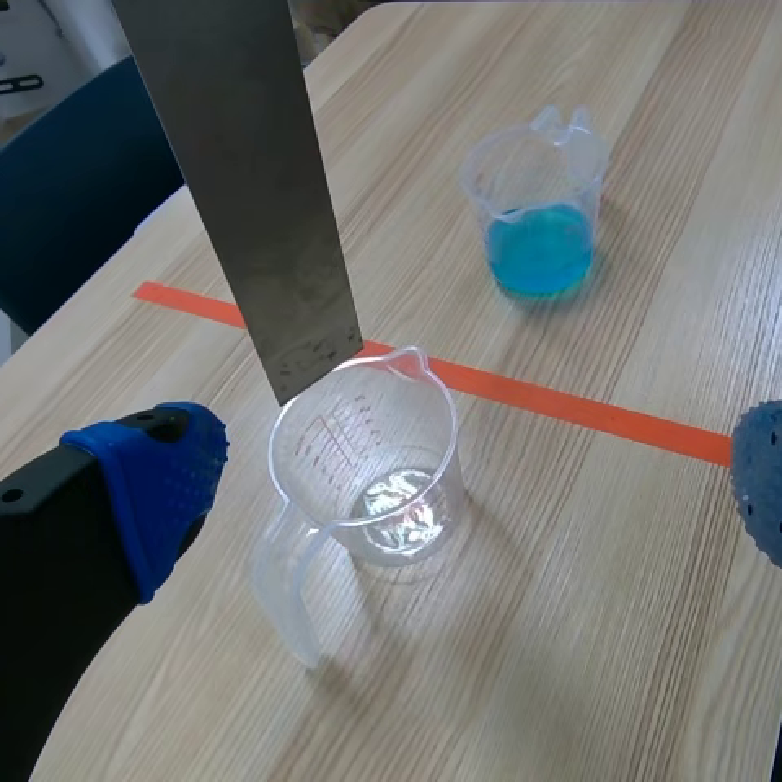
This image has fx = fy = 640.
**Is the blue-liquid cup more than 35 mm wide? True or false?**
True.

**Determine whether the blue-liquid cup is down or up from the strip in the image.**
up

